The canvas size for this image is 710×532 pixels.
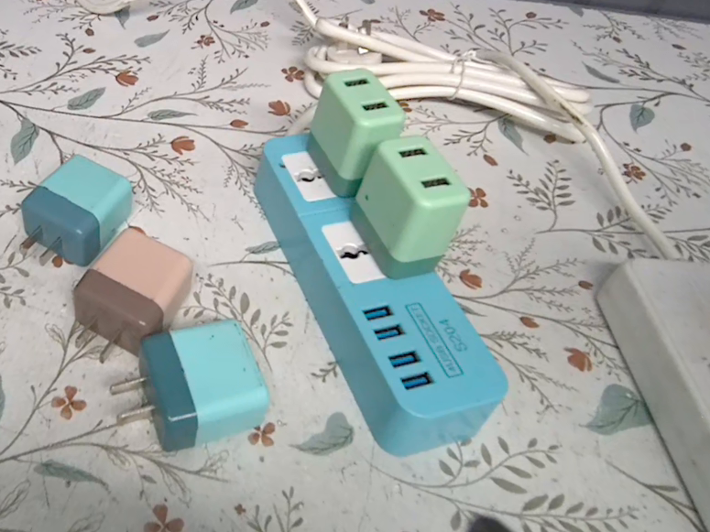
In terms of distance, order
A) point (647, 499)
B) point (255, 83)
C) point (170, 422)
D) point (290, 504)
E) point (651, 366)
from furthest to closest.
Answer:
point (255, 83) → point (651, 366) → point (647, 499) → point (290, 504) → point (170, 422)

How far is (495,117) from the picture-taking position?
0.45 meters

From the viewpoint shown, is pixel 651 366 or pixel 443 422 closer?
pixel 443 422

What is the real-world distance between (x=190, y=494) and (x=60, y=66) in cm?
28.6

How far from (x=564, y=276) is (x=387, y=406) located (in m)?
0.15

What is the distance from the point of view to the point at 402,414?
0.26 meters

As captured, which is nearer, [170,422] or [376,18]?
[170,422]

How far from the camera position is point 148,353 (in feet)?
0.81

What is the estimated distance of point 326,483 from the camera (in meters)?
0.27

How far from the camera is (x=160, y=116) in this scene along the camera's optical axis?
37.5 cm

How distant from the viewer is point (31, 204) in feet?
0.90

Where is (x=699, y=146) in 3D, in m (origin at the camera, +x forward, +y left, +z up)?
(0.477, -0.205, 0.075)

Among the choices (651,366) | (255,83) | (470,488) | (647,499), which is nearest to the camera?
(470,488)

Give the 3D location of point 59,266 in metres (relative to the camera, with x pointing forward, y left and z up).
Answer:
(0.288, 0.147, -0.002)

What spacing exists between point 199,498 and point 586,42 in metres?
0.44

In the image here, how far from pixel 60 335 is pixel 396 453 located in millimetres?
153

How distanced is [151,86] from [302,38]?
0.423ft

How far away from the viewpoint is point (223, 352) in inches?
10.15

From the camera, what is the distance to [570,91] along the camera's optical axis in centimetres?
43.1

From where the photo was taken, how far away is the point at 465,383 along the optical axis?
277mm

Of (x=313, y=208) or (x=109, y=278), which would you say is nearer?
(x=109, y=278)

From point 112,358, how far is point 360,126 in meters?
0.15

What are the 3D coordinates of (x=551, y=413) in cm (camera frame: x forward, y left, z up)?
(31.9, -7.8, -5.8)
